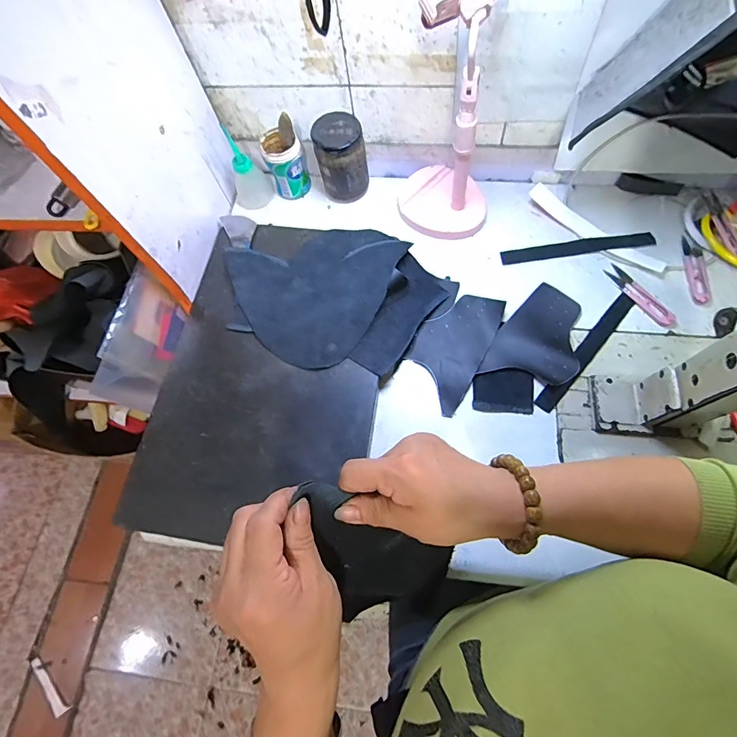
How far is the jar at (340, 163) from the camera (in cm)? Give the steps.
Opposite edges: (330, 112), (353, 202)
True size ~ 12.7 cm
Size in the image = sqrt((353 - 330)**2 + (202 - 112)**2) = 93 px
Focal length ~ 410 px
Depth = focal length * true size / size in the image = 410 * 12.7 / 93 = 56.0 cm
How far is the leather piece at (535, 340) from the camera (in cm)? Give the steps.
Opposite edges: (479, 367), (579, 367)
True size ~ 12.2 cm
Size in the image = 579 - 479 = 100 px
Depth = focal length * true size / size in the image = 410 * 12.2 / 100 = 50.0 cm
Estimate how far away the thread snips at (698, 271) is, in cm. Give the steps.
Opposite edges: (688, 240), (701, 305)
True size ~ 8.6 cm
Size in the image = sqrt((701 - 688)**2 + (305 - 240)**2) = 66 px
Depth = focal length * true size / size in the image = 410 * 8.6 / 66 = 53.4 cm
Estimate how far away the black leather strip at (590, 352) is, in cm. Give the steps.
Opposite edges: (629, 296), (541, 409)
True size ~ 17.2 cm
Size in the image = sqrt((629 - 541)**2 + (409 - 296)**2) = 143 px
Depth = focal length * true size / size in the image = 410 * 17.2 / 143 = 49.3 cm
